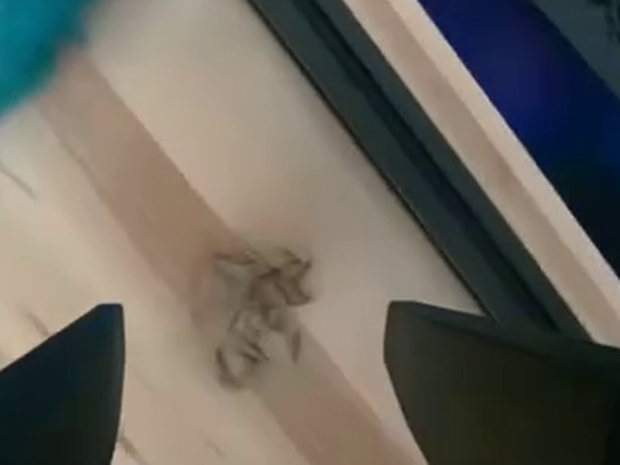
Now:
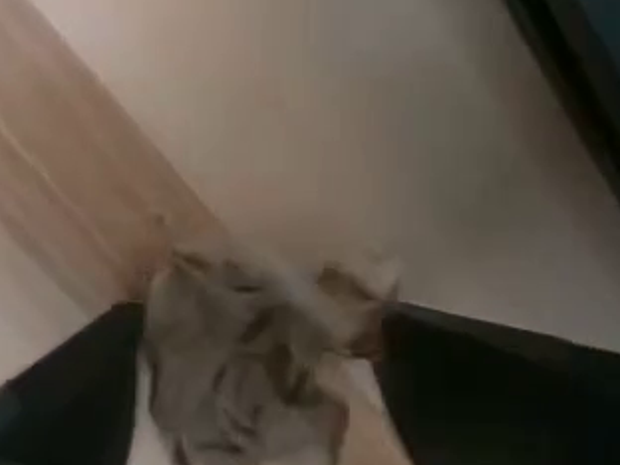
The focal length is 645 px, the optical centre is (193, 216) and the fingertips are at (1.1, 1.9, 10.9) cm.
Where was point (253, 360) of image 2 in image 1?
[253, 309]
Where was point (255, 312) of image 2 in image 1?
[257, 286]
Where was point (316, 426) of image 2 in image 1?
[288, 343]
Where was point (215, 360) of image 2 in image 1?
[234, 310]
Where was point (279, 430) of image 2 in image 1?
[270, 345]
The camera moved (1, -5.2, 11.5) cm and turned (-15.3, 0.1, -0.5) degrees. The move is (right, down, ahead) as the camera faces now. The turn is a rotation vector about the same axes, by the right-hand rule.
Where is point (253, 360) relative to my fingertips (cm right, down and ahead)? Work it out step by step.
Same point in image 1: (253, 309)
Lens distortion: small
Corrected for the turn = (253, 309) rotated by (15.3, -0.1, 0.5) degrees = (252, 136)
Disparity in y = 136 - 360 = -224 px
Pixels from centre = 136 - 216 = -80 px
Depth = (focal length * move down - pixels from centre * move ahead) / disparity = (645 * (-5.2) - (-80) * 11.5) / (-224) = (-3354 - (-920)) / (-224) = -2434 / (-224) = 10.9 cm
Right of the camera = (x - centre x) * depth / focal length = (253 - 193) * 10.9 / 645 = 1.0 cm
Down from the camera = (y - centre y) * depth / focal length = (360 - 216) * 10.9 / 645 = 2.4 cm
From the fingertips = (right, down, depth) - fingertips = (1.0, 2.4, 10.9) - (1.1, 1.9, 10.9) = (-0.1, 0.5, 0.0) cm
Is that point where the fingertips would close? yes
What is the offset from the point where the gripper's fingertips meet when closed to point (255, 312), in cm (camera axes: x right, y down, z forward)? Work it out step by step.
Same point in image 1: (257, 286)
Lens distortion: small
Corrected for the turn = (257, 286) rotated by (15.3, -0.1, 0.5) degrees = (256, 113)
Disparity in y = 113 - 312 = -199 px
Pixels from centre = 113 - 216 = -103 px
Depth = (focal length * move down - pixels from centre * move ahead) / disparity = (645 * (-5.2) - (-103) * 11.5) / (-199) = (-3354 - (-1184.5)) / (-199) = -2169.5 / (-199) = 10.9 cm
Right of the camera = (x - centre x) * depth / focal length = (255 - 193) * 10.9 / 645 = 1.0 cm
Down from the camera = (y - centre y) * depth / focal length = (312 - 216) * 10.9 / 645 = 1.6 cm
From the fingertips = (right, down, depth) - fingertips = (1.0, 1.6, 10.9) - (1.1, 1.9, 10.9) = (-0.1, -0.3, 0.0) cm
Is that point where the fingertips would close? yes
